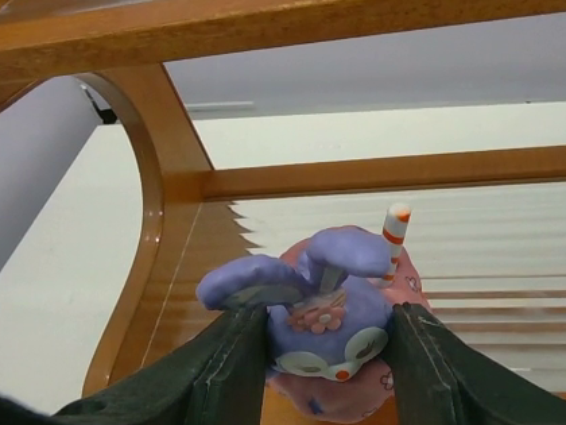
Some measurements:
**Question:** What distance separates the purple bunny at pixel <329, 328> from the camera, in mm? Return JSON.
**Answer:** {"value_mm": 117}

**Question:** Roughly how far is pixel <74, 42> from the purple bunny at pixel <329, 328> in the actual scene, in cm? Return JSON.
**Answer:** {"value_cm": 8.8}

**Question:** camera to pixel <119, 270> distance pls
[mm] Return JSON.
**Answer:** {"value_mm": 492}

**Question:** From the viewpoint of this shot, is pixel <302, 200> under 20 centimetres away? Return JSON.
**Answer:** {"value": false}

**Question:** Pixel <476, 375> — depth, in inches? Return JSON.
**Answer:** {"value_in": 3.4}

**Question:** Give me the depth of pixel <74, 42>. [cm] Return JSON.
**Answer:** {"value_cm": 12.9}

